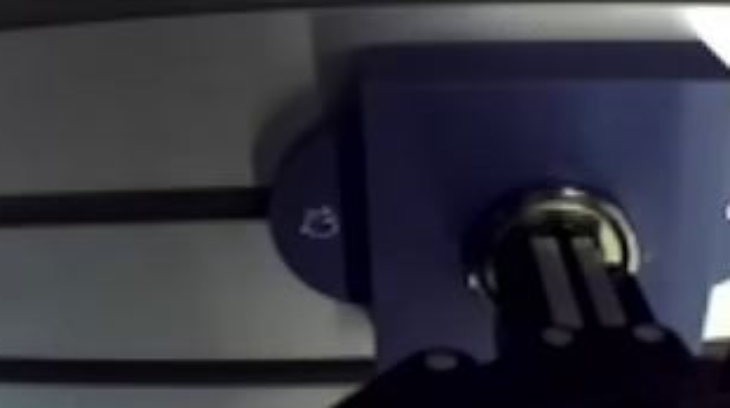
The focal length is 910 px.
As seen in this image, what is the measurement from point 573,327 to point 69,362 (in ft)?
0.50

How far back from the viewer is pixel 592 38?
0.602 ft

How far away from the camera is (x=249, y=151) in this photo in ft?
0.66

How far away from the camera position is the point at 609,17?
0.602ft

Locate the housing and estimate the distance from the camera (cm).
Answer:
(526, 113), 16.8 cm

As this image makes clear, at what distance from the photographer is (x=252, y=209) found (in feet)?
0.70

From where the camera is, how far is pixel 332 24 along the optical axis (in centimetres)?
18.6

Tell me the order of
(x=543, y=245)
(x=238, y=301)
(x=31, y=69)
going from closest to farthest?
(x=543, y=245), (x=31, y=69), (x=238, y=301)

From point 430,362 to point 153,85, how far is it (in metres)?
0.10

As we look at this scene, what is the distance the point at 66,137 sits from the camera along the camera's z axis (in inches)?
7.84

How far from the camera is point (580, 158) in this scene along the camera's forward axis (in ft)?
0.56

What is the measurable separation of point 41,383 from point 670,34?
186mm

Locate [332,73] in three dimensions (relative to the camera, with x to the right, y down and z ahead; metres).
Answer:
(-0.007, -0.028, 0.191)

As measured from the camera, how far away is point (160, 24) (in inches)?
7.34

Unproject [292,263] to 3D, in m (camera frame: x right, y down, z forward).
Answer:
(-0.016, 0.013, 0.202)

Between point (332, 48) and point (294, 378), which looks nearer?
point (332, 48)

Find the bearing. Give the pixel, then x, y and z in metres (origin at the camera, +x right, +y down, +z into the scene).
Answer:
(550, 212), at (0.036, 0.002, 0.171)

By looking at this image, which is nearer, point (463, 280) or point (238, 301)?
point (463, 280)
